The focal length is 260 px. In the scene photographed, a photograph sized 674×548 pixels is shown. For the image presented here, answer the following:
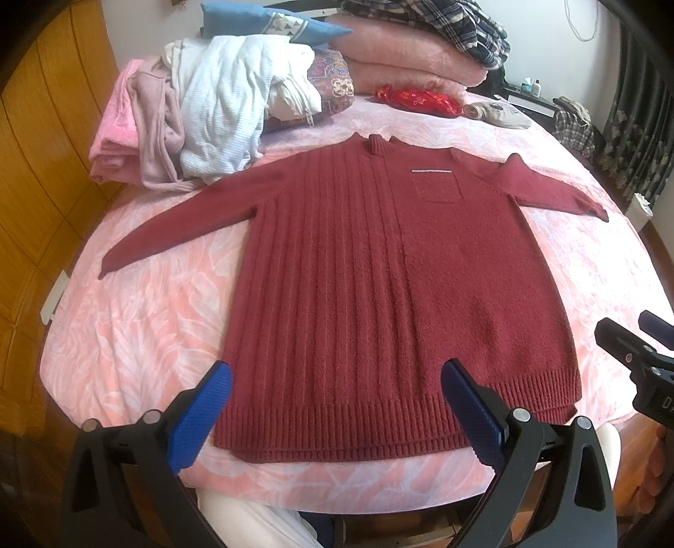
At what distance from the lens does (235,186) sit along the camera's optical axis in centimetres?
47.3

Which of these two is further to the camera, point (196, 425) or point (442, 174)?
point (442, 174)

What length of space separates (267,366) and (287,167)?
392mm

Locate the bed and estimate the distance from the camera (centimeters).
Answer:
[139, 321], 32.8 centimeters

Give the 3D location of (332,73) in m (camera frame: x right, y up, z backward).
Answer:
(-0.009, 0.556, -0.510)

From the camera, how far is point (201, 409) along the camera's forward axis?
79mm

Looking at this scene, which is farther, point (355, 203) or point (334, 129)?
point (334, 129)

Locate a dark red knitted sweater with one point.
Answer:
[392, 287]

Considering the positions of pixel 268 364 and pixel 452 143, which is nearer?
pixel 268 364

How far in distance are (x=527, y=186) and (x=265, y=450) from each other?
0.64 metres

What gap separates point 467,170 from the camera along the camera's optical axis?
1.449 ft

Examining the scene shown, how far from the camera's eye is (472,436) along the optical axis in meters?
0.07

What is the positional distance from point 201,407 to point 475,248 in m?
0.38

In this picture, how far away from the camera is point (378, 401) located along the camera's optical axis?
245mm

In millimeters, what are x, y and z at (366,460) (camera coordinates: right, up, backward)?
(30, -171, -212)

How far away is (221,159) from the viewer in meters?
0.45

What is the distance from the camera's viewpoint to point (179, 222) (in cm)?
43.6

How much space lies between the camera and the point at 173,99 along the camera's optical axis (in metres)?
0.40

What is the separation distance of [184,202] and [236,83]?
293 millimetres
